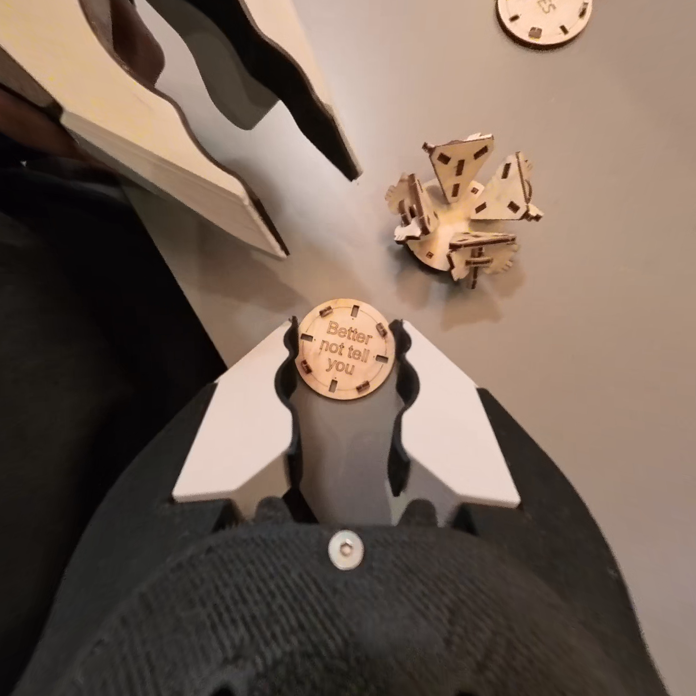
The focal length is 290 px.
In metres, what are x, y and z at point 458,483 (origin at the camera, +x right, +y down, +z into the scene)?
(0.024, 0.030, 0.064)

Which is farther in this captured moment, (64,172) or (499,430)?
(64,172)

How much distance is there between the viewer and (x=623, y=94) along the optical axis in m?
0.165

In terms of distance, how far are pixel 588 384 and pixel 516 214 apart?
95 mm

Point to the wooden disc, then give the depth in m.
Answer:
[346,357], 0.152 m

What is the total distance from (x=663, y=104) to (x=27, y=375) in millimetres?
328

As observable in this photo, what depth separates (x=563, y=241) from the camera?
15.8cm

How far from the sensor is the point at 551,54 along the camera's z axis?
0.552 feet

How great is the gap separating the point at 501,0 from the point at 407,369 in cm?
22.8

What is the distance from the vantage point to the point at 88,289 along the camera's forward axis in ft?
0.474

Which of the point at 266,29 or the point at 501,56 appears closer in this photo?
the point at 266,29

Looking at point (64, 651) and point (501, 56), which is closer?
point (64, 651)

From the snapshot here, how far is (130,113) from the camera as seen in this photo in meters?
0.077

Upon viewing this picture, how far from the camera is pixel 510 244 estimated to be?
0.130 metres

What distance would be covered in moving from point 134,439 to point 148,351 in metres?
0.044

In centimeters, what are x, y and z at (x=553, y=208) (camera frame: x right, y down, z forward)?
(11.3, -7.6, 16.0)

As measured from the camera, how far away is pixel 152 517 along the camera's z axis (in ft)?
0.190

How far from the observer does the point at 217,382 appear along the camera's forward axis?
93mm
